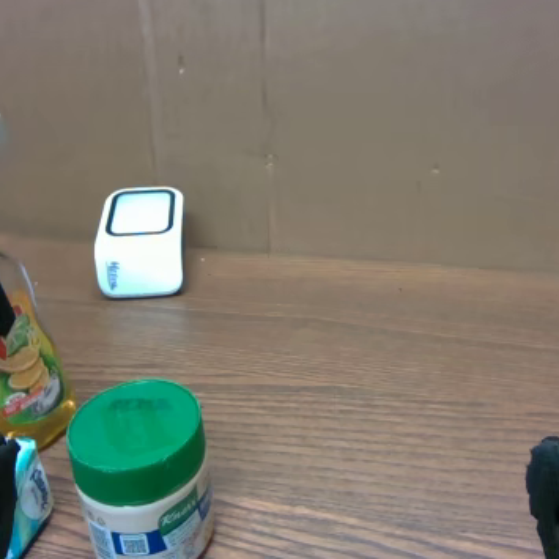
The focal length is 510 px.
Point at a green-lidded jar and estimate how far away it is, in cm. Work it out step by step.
Pixel: (137, 433)
Endpoints: (74, 478), (206, 464)
Size in pixels = sqrt((206 - 74)^2 + (478 - 464)^2) = 133 px
Actual size: about 6.1 cm
Distance = focal length * actual size / size in pixels = 510 * 6.1 / 133 = 23.4 cm
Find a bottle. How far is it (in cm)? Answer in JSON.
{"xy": [8, 370], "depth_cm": 31.5}
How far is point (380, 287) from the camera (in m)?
0.563
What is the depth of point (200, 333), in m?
0.484
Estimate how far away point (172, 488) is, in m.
0.240
